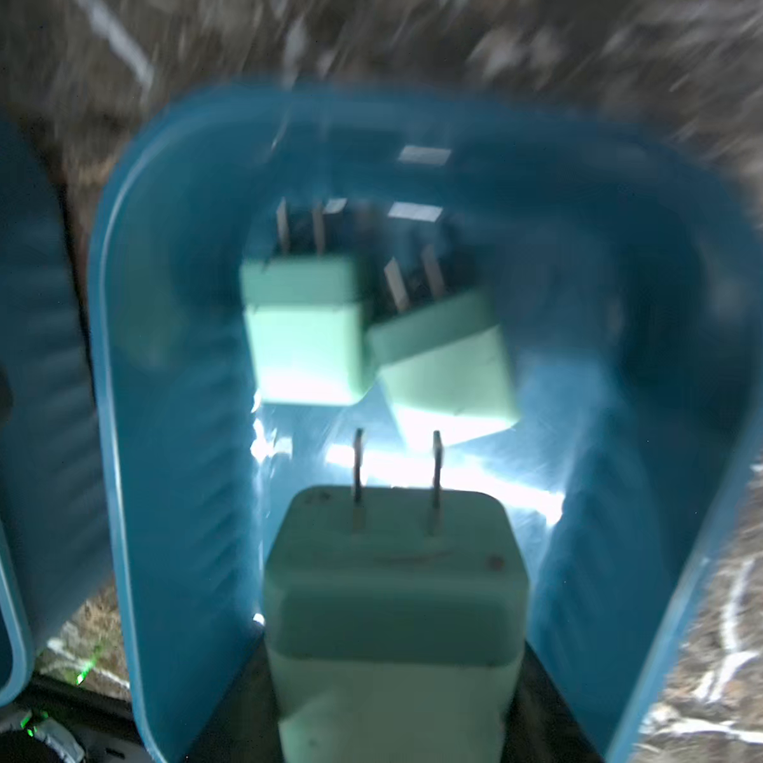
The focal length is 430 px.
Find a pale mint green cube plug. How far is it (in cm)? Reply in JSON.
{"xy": [302, 292], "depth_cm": 14.2}
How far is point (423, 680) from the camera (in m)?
0.070
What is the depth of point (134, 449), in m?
0.135
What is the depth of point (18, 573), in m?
0.157
